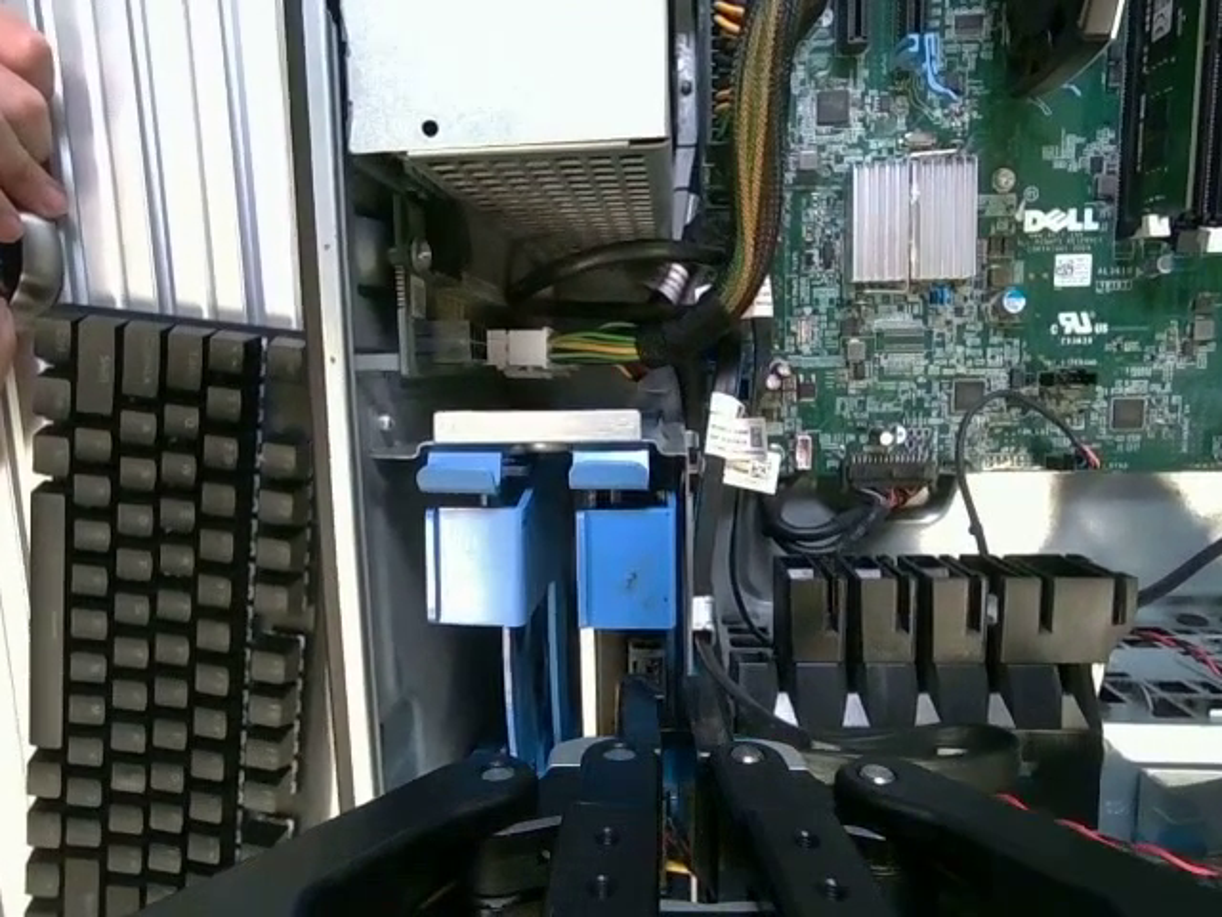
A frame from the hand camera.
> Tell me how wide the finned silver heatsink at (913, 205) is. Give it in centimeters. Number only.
4.4
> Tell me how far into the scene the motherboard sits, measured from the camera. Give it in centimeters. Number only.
27.0
